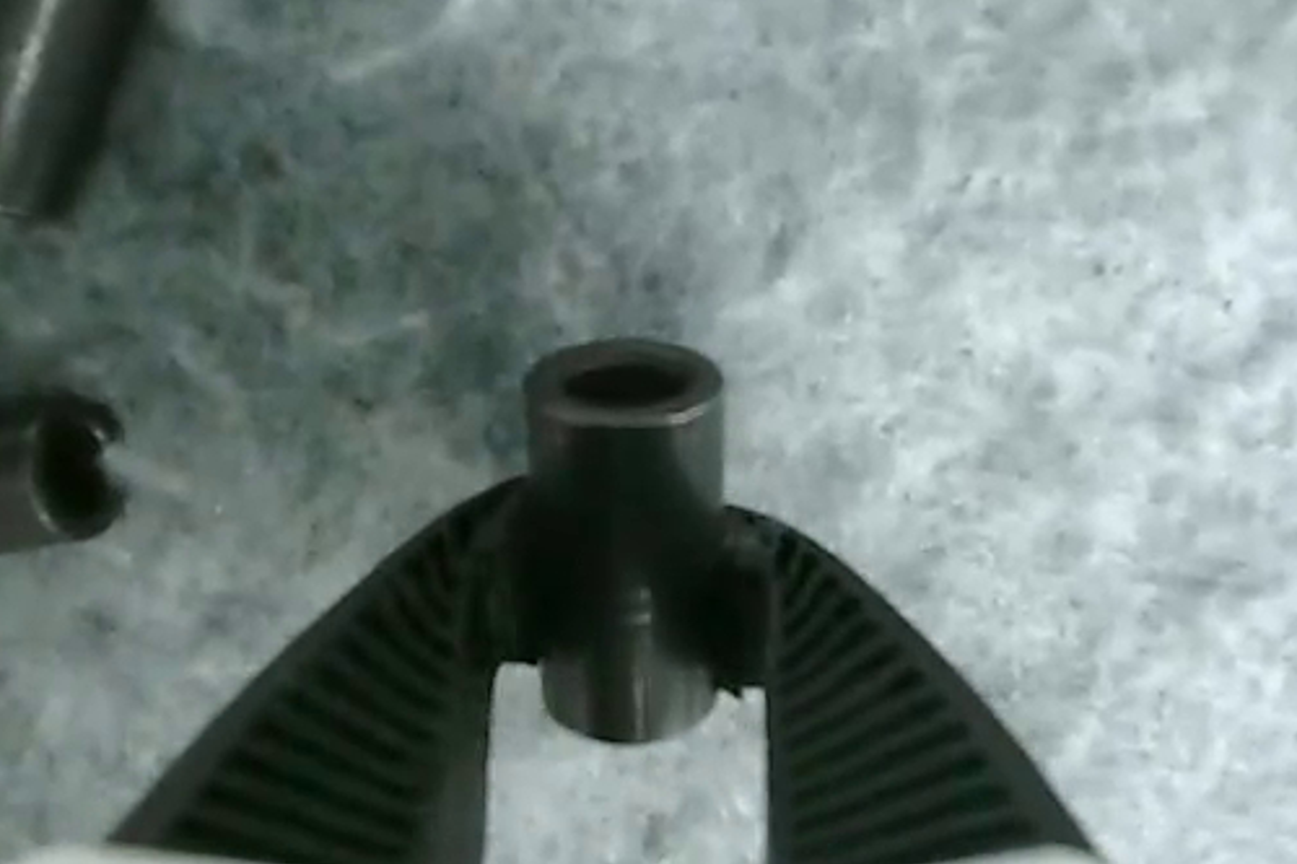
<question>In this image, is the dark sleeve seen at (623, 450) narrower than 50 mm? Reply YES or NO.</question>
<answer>YES</answer>
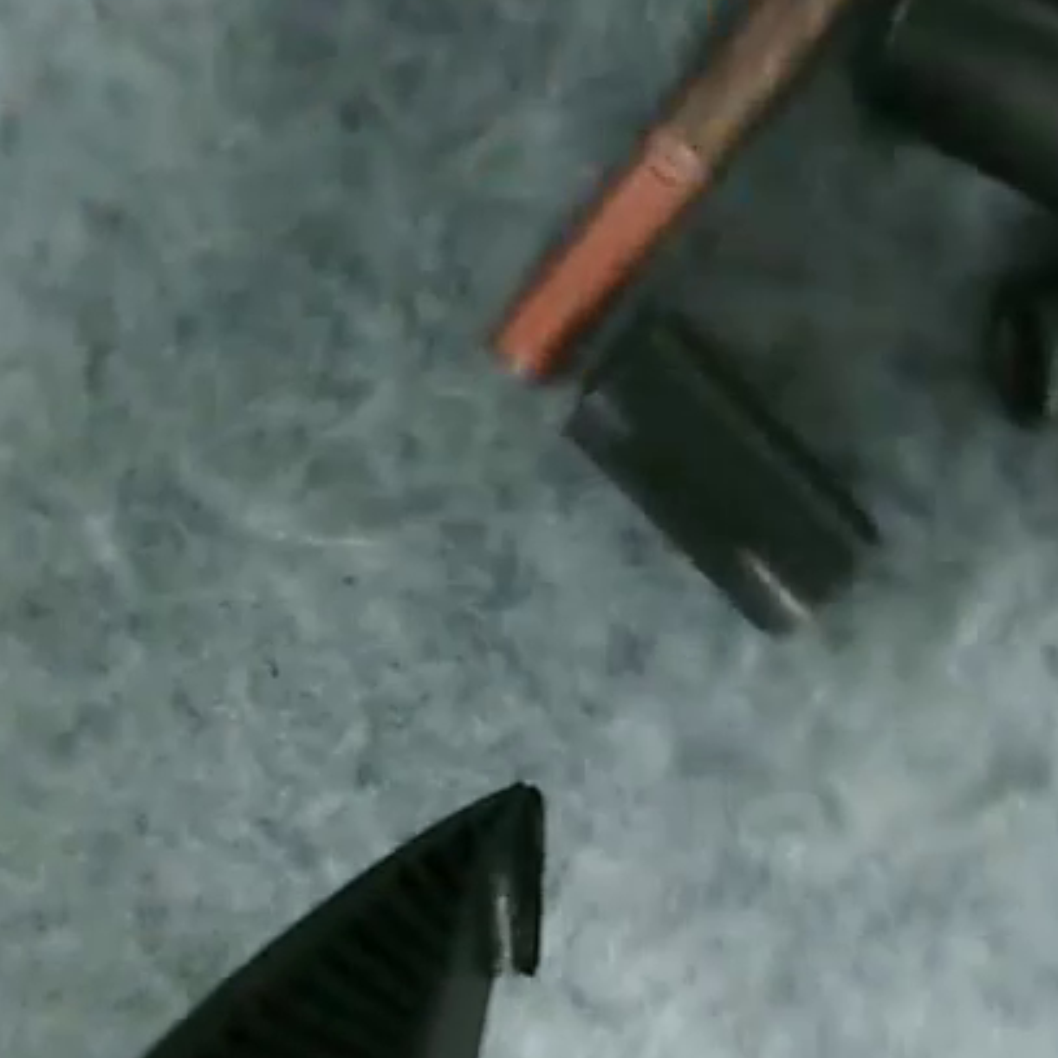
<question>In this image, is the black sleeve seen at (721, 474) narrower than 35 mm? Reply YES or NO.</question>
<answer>YES</answer>
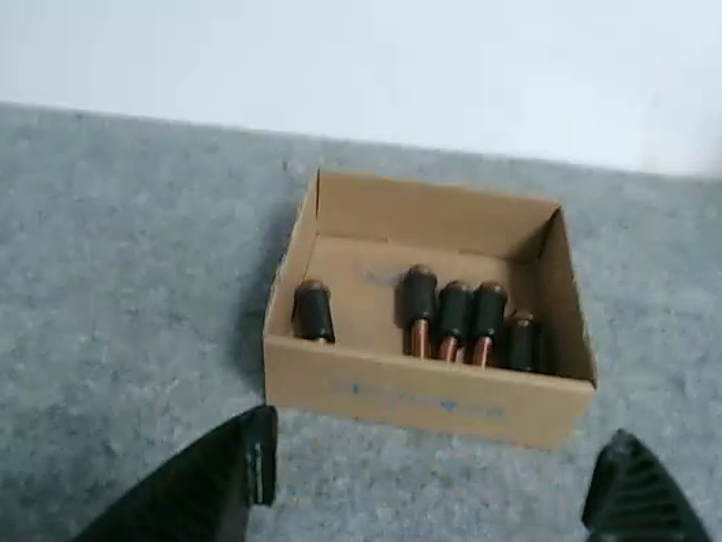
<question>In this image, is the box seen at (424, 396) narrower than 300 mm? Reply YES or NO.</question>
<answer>YES</answer>
